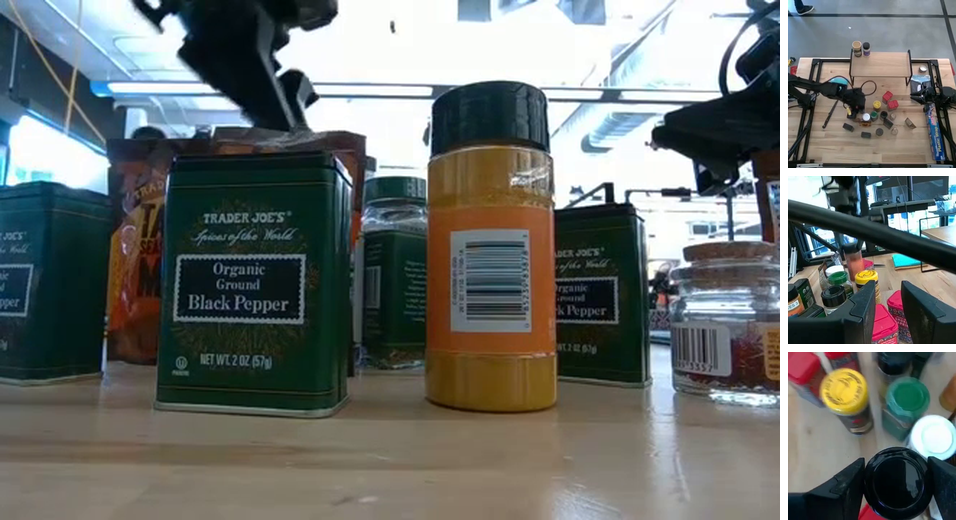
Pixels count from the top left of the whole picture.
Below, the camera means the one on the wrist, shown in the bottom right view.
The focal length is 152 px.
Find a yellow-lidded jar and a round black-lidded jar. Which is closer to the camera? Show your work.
Yellow-lidded jar: at (844, 391), depth ≈ 15.7 cm
Round black-lidded jar: at (895, 483), depth ≈ 9.0 cm
Depths: 9.0 < 15.7
Answer: round black-lidded jar
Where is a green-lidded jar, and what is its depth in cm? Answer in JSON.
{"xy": [907, 399], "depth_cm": 15.6}
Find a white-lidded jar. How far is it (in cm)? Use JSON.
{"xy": [932, 438], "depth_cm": 14.8}
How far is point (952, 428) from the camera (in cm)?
15.0
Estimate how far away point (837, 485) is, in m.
0.065
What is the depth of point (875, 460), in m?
0.096
